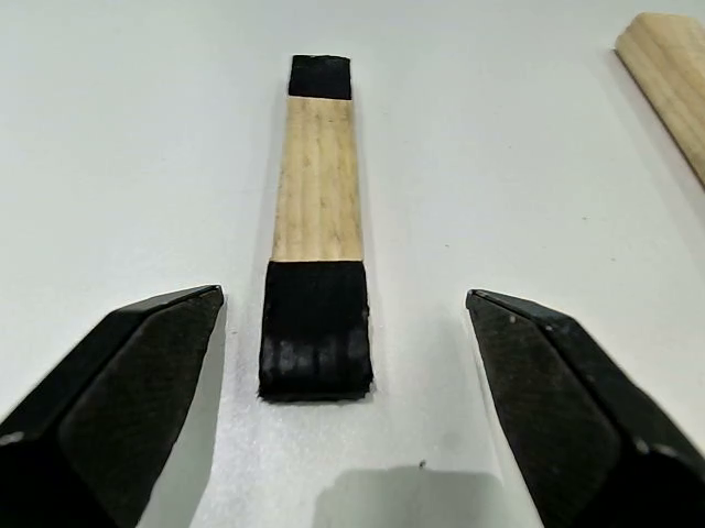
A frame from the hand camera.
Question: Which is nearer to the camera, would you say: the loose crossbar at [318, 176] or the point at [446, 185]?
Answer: loose crossbar at [318, 176]

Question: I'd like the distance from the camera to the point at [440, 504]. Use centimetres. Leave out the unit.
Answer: 7.7

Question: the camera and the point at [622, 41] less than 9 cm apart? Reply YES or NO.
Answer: NO

